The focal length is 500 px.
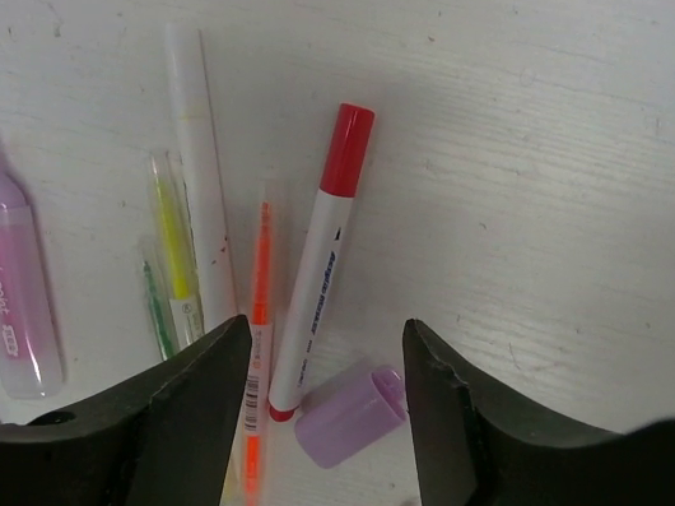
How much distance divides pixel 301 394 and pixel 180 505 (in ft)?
0.370

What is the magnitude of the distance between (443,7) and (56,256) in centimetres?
17.0

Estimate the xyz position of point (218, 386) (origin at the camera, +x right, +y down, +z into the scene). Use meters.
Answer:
(-0.027, 0.030, 0.112)

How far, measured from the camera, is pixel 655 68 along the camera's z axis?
161mm

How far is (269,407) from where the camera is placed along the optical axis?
0.201 m

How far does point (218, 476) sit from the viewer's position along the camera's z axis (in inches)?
4.46

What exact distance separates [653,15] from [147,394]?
0.594 ft

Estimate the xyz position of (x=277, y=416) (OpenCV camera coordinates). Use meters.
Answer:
(-0.024, 0.065, 0.195)

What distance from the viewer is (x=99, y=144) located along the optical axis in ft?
0.608

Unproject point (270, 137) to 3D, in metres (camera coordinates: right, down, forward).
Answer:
(-0.024, -0.041, 0.179)

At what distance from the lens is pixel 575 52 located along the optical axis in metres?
0.162

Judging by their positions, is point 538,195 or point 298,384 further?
point 298,384

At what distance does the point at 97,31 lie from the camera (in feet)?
0.580

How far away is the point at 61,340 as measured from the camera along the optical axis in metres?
0.206

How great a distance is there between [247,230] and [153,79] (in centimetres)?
6.2

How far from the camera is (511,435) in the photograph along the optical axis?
2.49 inches

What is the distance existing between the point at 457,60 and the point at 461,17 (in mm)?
13

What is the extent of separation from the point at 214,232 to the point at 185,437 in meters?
0.106

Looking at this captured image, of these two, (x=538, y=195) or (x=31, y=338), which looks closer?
(x=538, y=195)

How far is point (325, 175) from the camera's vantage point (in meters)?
0.174
